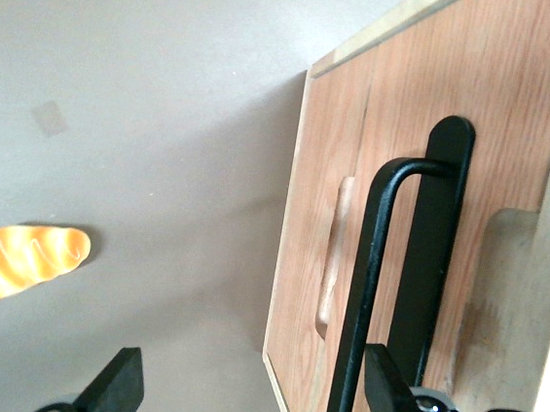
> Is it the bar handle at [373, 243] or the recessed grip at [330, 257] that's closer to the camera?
The bar handle.
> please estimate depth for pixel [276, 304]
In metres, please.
0.408 m.
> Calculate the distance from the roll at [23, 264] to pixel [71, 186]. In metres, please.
0.082 m.
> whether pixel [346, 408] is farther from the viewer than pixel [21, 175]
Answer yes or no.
No.
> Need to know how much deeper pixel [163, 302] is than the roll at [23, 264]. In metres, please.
0.063 m.
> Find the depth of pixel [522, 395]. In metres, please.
0.118 m.
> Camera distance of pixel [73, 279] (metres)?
0.381 m.
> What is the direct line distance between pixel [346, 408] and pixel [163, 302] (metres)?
0.267 m.
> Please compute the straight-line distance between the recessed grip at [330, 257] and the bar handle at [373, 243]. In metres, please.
0.108 m.
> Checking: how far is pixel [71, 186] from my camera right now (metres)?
0.369 m.
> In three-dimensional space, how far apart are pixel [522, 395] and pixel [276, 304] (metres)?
0.303 m.
